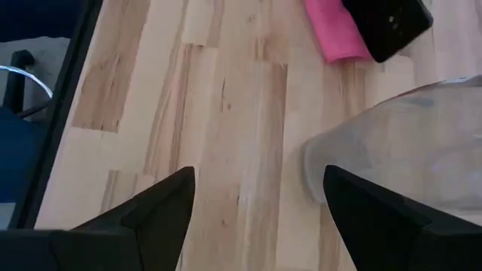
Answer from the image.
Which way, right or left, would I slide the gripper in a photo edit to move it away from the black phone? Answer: left
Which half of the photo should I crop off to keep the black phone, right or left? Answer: left
